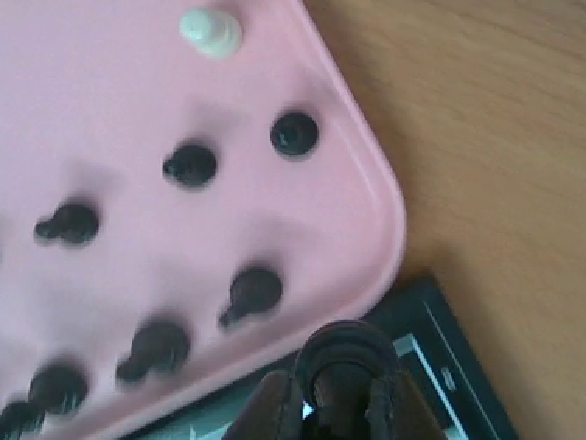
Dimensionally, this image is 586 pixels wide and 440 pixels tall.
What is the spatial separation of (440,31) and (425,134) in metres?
0.03

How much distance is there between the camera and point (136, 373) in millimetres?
193

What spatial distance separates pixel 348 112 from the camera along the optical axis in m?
0.20

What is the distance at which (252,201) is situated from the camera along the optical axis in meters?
0.20

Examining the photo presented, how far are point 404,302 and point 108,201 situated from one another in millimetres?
106

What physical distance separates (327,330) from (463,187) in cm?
11.3

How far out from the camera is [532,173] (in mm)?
193

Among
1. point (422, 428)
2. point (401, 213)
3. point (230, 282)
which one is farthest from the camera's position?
point (230, 282)

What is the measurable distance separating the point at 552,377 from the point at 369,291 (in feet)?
0.23

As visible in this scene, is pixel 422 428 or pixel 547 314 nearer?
pixel 422 428

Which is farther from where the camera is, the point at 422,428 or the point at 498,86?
the point at 498,86

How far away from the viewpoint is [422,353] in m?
0.19

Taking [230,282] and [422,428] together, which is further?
[230,282]

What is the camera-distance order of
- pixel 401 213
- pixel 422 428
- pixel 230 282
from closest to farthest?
pixel 422 428
pixel 401 213
pixel 230 282

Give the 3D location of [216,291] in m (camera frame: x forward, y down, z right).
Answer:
(0.211, 0.024, -0.026)

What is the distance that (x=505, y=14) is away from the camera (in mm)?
189

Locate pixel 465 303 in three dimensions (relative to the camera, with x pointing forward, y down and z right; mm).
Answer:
(202, 28, 58)

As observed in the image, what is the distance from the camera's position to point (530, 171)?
7.61 inches

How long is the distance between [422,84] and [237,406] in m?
0.12

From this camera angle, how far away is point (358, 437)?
0.272ft

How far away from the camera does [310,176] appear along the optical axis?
0.661ft

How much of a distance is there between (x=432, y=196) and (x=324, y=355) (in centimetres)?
11.3

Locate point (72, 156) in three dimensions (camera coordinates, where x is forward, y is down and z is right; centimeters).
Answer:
(21.3, -2.2, -7.6)
